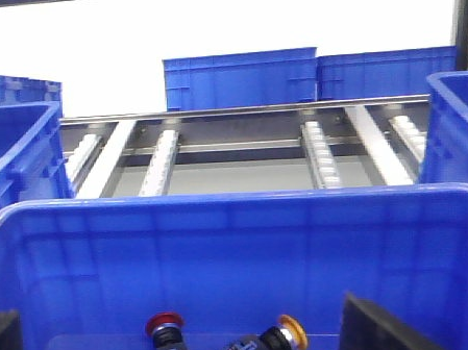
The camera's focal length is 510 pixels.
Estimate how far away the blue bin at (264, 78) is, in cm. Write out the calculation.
True span ~ 41.7 cm
Edge pixels: (166, 86), (315, 73)
Span in the image = sqrt((315 - 166)**2 + (86 - 73)**2) = 150 px
Depth = focal length * true span / span in the image = 510 * 41.7 / 150 = 141.8 cm
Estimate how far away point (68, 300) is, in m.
0.528
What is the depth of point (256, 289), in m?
0.498
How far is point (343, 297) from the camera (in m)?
0.493
